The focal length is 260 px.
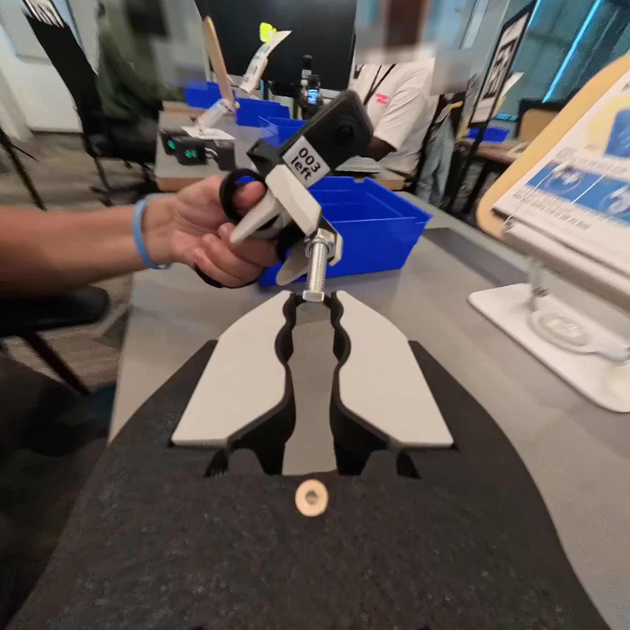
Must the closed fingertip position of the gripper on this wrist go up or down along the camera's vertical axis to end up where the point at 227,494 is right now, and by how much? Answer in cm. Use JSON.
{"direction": "down", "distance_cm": 4.3}

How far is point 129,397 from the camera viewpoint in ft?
0.823

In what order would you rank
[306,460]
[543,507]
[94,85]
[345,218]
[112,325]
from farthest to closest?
[94,85]
[112,325]
[345,218]
[306,460]
[543,507]

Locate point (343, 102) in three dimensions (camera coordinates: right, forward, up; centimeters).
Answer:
(2.3, 21.5, 17.2)

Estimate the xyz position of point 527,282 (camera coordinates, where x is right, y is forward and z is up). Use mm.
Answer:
(406, 506, 62)

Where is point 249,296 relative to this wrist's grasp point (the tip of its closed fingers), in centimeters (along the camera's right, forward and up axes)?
(-9.5, 24.0, 1.7)

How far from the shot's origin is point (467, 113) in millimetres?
1156

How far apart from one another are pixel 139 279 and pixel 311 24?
406.7cm

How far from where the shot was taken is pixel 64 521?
8.48 inches

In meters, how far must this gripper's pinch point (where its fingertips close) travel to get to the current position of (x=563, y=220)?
0.344

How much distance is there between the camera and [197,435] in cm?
6.4

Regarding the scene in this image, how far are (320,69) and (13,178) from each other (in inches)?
133.11

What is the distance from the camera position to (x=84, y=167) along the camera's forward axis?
278.9 cm

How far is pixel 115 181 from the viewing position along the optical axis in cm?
254.9

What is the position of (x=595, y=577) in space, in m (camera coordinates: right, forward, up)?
(0.198, 0.187, -0.186)

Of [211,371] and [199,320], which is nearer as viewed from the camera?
[211,371]

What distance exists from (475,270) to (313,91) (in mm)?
1018

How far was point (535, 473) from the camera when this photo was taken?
0.777 ft

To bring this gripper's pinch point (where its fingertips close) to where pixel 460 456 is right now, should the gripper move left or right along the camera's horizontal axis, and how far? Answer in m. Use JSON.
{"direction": "right", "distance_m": 0.033}

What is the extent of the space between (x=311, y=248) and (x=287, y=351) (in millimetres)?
67

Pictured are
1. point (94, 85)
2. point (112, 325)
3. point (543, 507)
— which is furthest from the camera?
point (94, 85)

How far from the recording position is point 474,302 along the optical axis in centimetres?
42.7

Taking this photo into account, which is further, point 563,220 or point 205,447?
point 563,220

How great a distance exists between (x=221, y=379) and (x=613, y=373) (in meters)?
0.487

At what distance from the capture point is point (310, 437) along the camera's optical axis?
9.47 inches

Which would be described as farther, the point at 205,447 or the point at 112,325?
the point at 112,325

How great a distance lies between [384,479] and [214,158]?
971mm
